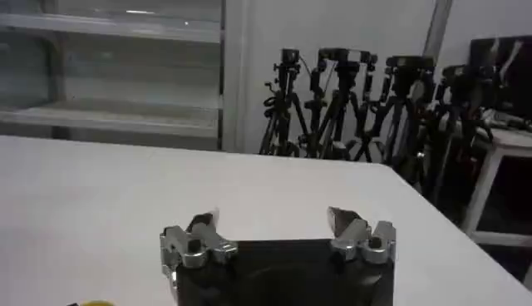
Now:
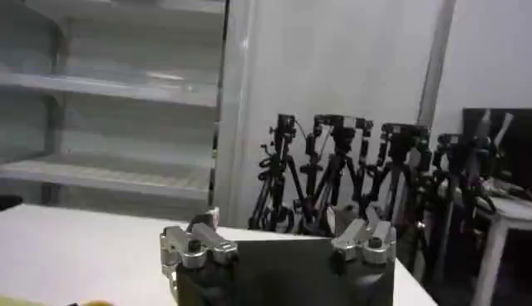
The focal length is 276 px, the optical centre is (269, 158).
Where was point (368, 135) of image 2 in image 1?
[372, 69]
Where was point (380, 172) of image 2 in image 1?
[383, 108]
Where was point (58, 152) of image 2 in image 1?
[63, 99]
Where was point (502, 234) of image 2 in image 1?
[496, 162]
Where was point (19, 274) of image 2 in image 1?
[69, 191]
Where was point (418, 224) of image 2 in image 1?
[418, 154]
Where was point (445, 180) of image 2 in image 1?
[447, 113]
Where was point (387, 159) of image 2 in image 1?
[391, 93]
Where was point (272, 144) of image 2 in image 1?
[276, 81]
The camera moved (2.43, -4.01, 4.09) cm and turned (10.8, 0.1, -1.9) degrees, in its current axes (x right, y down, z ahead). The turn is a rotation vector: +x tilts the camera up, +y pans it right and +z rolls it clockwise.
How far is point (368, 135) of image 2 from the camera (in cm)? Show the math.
Match in image 1: (372, 69)
Lens distortion: small
Corrected for the turn = (372, 69) rotated by (-10.8, -0.1, 1.9) degrees = (369, 127)
Shift in y = 127 - 135 = -8 px, too small to triangulate
Depth ~ 128.7 cm
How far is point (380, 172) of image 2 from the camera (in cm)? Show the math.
Match in image 1: (383, 108)
Lens distortion: small
Corrected for the turn = (383, 108) rotated by (-10.8, -0.1, 1.9) degrees = (381, 164)
Shift in y = 164 - 172 = -8 px, too small to triangulate
Depth ~ 131.5 cm
